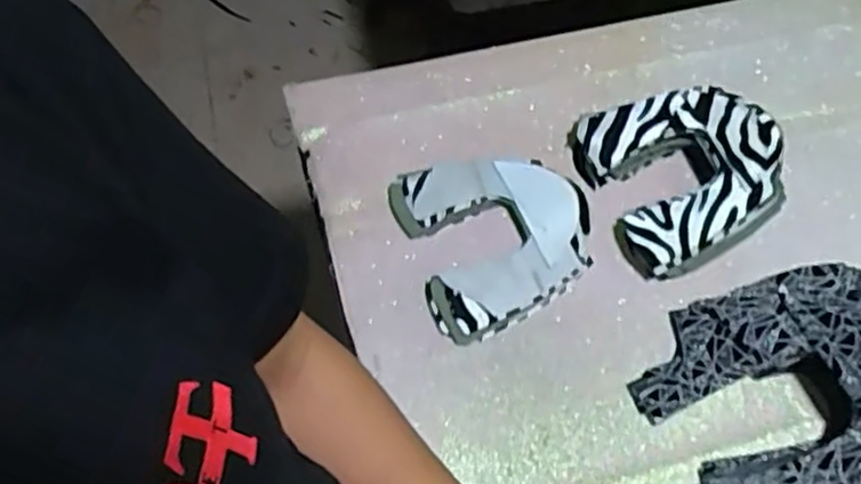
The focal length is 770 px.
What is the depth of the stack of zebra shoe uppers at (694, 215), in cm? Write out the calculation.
Endpoints: (615, 228), (783, 132)
Real size ≈ 17.0 cm
Size in pixels = √((783 - 615)² + (228 - 132)²) = 193 px
Depth = focal length × real size / size in pixels = 770 × 17.0 / 193 = 67.8 cm
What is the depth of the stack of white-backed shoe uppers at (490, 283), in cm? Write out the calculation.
Endpoints: (424, 286), (590, 224)
Real size ≈ 15.4 cm
Size in pixels = √((590 - 424)² + (286 - 224)²) = 177 px
Depth = focal length × real size / size in pixels = 770 × 15.4 / 177 = 67.0 cm
